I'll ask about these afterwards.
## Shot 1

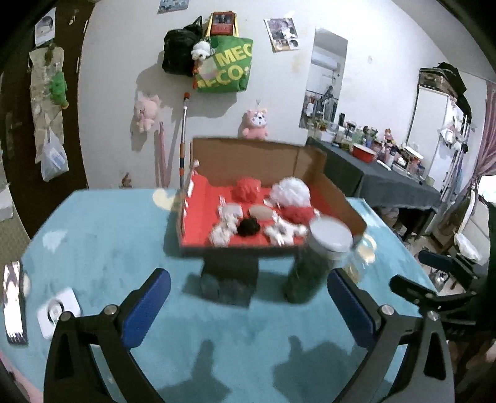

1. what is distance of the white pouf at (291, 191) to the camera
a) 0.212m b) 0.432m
b)
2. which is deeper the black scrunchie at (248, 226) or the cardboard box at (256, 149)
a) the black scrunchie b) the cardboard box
b)
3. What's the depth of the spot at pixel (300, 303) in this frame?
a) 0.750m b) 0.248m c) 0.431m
b)
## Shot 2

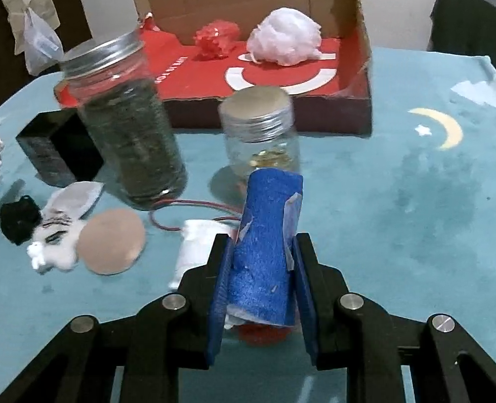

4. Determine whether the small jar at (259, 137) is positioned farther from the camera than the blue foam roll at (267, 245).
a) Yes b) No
a)
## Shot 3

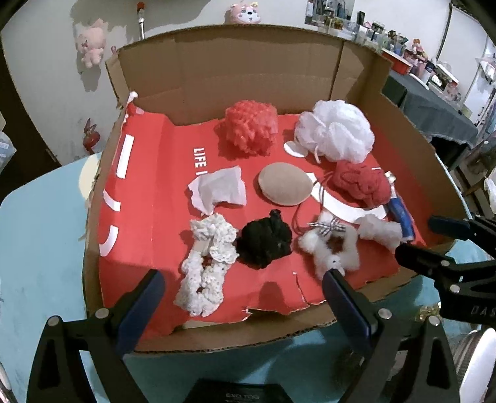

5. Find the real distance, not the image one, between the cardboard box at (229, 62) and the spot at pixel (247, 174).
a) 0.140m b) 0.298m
a)
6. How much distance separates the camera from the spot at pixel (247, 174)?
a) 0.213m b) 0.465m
a)
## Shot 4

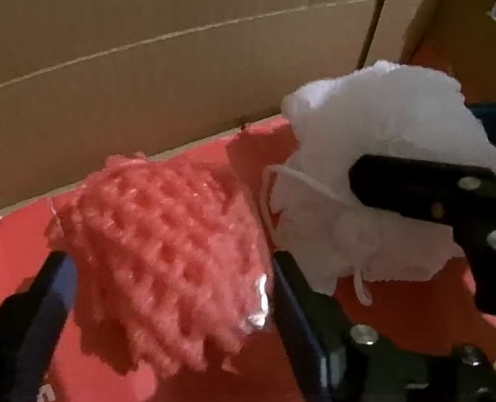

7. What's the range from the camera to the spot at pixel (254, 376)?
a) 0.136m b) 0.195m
a)
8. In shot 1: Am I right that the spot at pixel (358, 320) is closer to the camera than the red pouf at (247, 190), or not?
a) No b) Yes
b)
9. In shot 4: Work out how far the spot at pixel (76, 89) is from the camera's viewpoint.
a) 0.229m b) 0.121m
b)
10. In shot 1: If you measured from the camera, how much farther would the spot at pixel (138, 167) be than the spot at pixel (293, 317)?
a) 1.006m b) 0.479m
a)
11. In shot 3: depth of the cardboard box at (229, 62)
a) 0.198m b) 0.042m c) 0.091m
a)
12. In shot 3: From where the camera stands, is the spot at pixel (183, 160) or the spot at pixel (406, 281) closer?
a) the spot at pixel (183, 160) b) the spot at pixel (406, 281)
b)
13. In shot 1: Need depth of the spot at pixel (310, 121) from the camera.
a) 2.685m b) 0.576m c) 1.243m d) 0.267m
c)
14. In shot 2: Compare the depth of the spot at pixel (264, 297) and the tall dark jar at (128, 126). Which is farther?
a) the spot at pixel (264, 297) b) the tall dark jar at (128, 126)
b)
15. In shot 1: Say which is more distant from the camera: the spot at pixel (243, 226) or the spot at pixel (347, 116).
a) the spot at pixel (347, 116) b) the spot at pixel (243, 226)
a)
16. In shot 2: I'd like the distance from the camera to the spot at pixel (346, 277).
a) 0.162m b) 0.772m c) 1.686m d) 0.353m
a)
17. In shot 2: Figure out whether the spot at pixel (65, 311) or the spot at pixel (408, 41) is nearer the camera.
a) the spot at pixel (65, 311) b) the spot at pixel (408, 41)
a)
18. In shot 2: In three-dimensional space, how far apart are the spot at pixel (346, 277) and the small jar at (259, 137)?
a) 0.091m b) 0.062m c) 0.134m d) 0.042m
a)
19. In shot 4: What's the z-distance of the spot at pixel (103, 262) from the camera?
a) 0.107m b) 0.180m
a)
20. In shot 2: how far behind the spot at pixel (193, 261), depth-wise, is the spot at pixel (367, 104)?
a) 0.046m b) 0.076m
a)
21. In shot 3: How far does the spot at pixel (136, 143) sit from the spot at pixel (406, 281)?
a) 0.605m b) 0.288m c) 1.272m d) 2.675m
b)
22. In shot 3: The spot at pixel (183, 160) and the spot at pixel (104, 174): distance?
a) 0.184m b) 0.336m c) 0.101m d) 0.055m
c)
